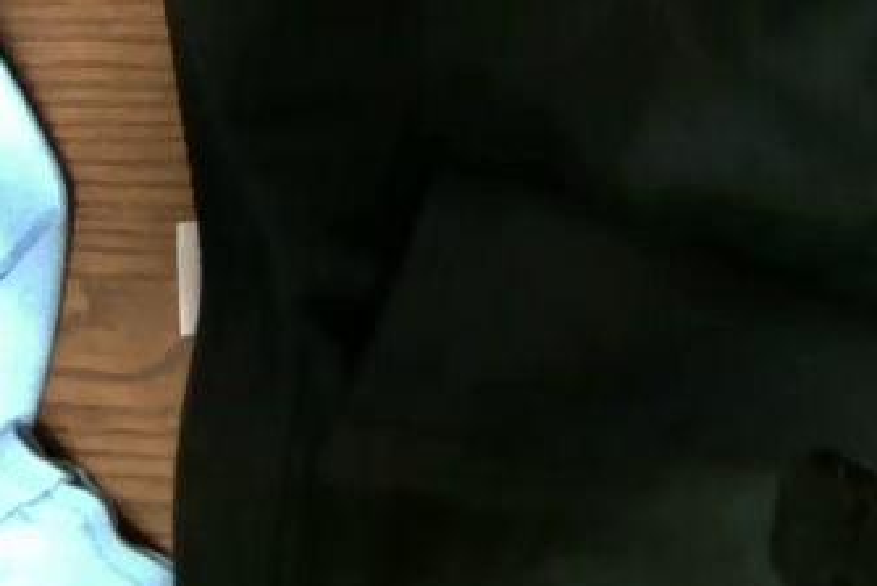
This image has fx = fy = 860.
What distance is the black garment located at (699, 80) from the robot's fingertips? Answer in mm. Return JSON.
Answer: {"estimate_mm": 105}
